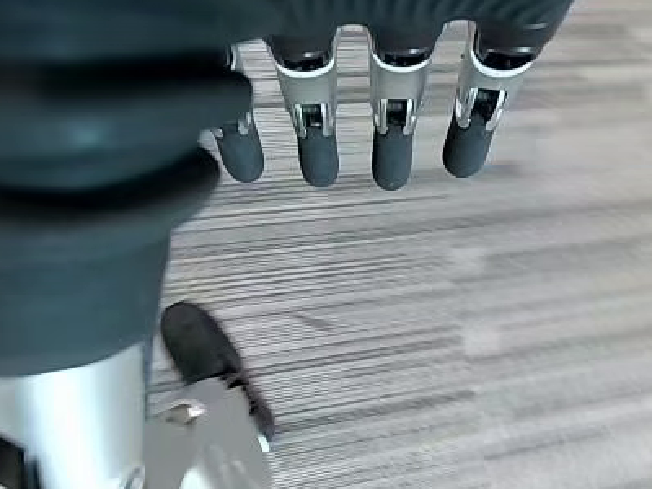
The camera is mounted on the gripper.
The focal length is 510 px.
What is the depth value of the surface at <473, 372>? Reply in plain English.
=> Along the camera's viewing axis, the surface at <473, 372> is 59.8 cm out.
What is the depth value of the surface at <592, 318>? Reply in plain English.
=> Along the camera's viewing axis, the surface at <592, 318> is 63.4 cm out.
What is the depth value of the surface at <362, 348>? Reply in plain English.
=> Along the camera's viewing axis, the surface at <362, 348> is 59.4 cm out.
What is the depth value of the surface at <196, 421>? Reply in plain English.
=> Along the camera's viewing axis, the surface at <196, 421> is 26.6 cm out.
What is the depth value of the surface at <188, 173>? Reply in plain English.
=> Along the camera's viewing axis, the surface at <188, 173> is 8.1 cm out.
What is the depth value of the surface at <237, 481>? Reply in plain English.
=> Along the camera's viewing axis, the surface at <237, 481> is 26.3 cm out.
